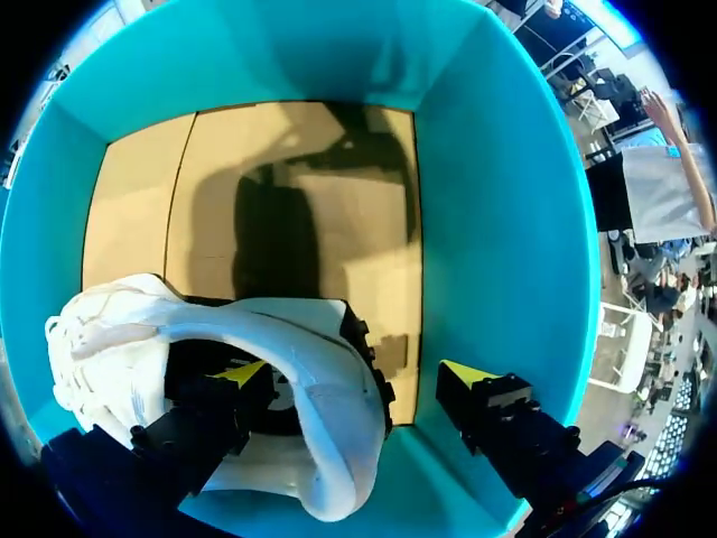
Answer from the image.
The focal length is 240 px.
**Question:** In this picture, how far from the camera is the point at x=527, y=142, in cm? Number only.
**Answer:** 7.1

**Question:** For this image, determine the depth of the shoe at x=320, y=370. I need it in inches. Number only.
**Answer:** 2.9

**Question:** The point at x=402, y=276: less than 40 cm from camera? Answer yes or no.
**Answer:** yes

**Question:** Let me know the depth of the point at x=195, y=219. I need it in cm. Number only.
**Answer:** 15.2

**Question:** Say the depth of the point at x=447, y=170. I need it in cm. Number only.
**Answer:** 14.1

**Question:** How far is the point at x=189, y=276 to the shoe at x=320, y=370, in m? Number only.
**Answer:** 0.142

